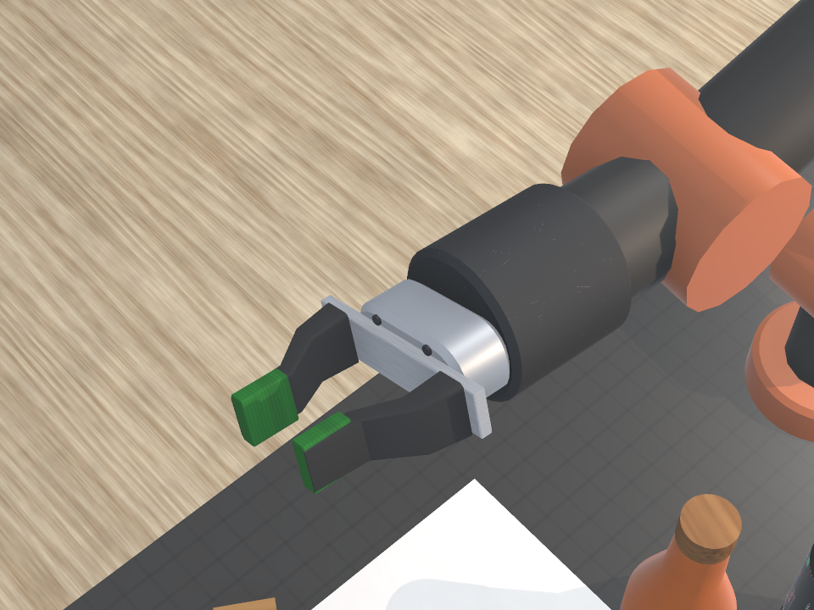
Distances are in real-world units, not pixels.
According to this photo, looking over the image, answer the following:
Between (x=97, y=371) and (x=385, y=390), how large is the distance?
34.82 inches

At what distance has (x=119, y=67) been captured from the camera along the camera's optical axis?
7.096 feet

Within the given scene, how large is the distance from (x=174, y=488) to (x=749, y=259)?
46.24 inches

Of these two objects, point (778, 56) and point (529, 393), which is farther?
point (529, 393)

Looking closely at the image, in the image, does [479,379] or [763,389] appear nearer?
[479,379]

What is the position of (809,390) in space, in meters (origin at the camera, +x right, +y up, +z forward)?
(0.271, -0.057, 1.019)

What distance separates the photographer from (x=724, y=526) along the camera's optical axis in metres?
0.739

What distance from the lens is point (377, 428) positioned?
59.1cm

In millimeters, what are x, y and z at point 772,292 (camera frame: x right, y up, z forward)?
(267, 9, 1109)

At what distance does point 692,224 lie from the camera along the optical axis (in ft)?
2.175

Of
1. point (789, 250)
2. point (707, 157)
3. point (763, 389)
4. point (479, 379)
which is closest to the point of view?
point (479, 379)

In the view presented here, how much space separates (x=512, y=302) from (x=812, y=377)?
1.510ft

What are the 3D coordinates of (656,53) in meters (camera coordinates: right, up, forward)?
(0.361, 0.363, 2.189)

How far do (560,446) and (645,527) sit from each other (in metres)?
0.080

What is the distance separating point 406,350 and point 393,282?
52.19 inches

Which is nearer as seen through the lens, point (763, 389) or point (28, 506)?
point (763, 389)

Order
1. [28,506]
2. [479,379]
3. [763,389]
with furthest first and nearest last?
[28,506] → [763,389] → [479,379]

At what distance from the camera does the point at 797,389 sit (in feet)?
3.343

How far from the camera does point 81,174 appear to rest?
2.045m

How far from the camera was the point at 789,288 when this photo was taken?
0.966m

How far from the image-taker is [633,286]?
2.179 ft

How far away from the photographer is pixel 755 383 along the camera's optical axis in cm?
103.9

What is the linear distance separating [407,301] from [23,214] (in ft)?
4.797
